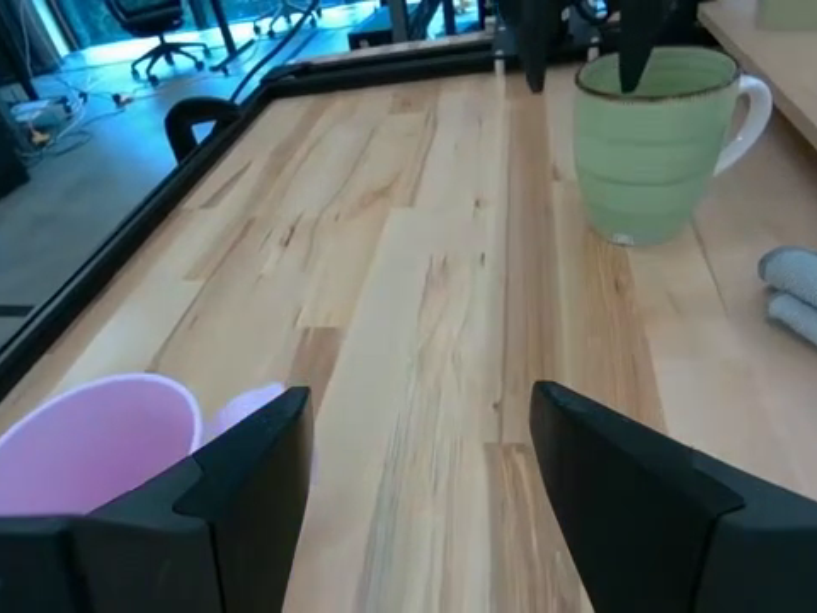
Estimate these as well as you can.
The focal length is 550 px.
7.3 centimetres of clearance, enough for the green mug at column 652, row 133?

nope

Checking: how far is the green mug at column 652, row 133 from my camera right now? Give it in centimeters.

30.4 centimetres

